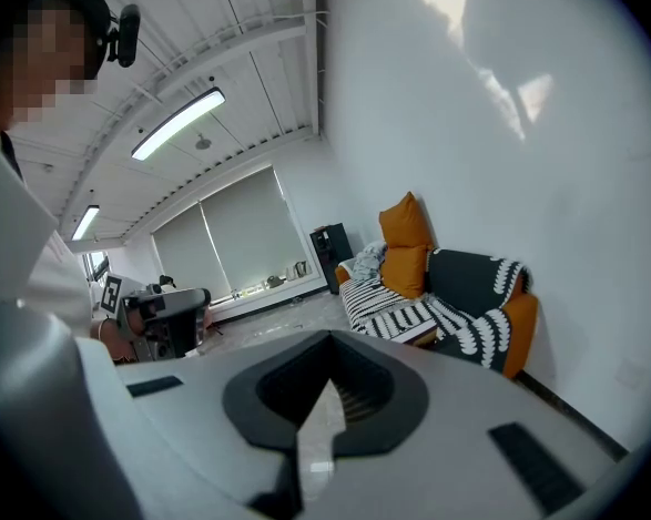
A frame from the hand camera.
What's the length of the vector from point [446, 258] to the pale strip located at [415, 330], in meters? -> 0.589
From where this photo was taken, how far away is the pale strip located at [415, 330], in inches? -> 17.0
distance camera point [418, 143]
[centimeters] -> 68.8
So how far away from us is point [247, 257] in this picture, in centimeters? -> 296.4
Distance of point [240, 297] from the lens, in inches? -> 116.8
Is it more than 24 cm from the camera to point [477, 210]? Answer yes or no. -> Yes
